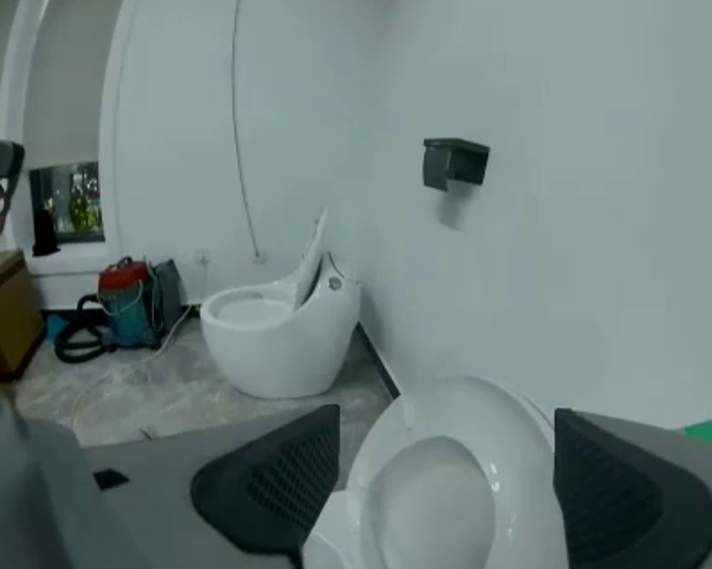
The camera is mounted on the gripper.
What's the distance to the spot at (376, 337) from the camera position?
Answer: About 145.6cm
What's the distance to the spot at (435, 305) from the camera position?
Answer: About 87.2cm
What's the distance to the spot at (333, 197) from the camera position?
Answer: About 168.5cm
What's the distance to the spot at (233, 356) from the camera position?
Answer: About 109.5cm
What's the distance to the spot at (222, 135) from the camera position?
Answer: About 145.1cm
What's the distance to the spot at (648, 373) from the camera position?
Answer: About 25.2cm
